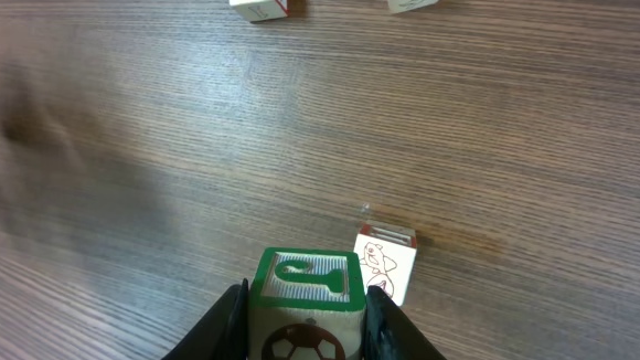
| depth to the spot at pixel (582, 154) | 8.3 in |
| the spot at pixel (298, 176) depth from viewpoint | 9.9 in |
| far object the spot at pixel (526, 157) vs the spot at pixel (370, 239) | the spot at pixel (526, 157) |
